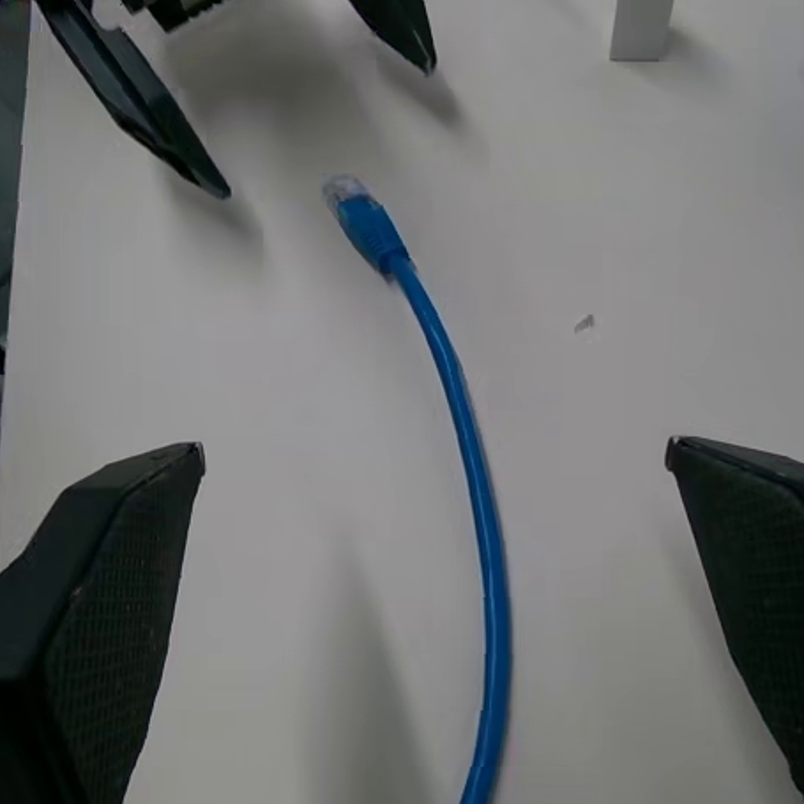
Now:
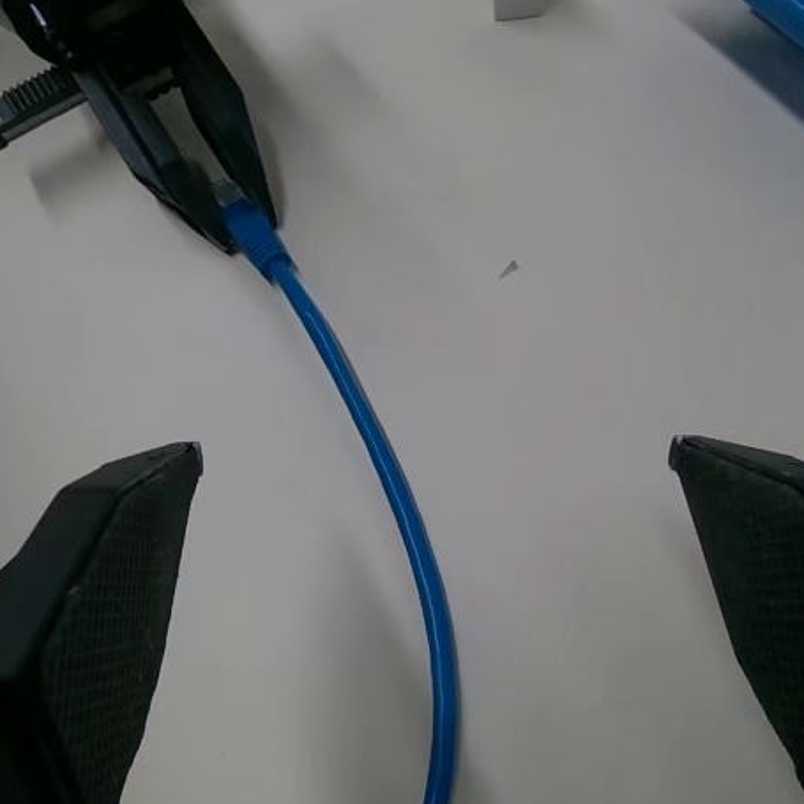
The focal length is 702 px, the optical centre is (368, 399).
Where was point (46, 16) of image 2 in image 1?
moved
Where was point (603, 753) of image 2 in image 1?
out of view
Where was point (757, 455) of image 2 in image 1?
on the gripper
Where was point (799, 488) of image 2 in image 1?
on the gripper
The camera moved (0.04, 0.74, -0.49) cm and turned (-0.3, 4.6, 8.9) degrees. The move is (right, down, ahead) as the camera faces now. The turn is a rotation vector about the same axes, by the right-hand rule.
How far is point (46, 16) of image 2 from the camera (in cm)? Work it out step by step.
In image 1: it moved, so can't triangulate
Estimated depth ≈ 20.4 cm
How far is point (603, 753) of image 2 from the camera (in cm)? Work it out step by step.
In image 1: out of view, so can't triangulate
Estimated depth ≈ 13.6 cm
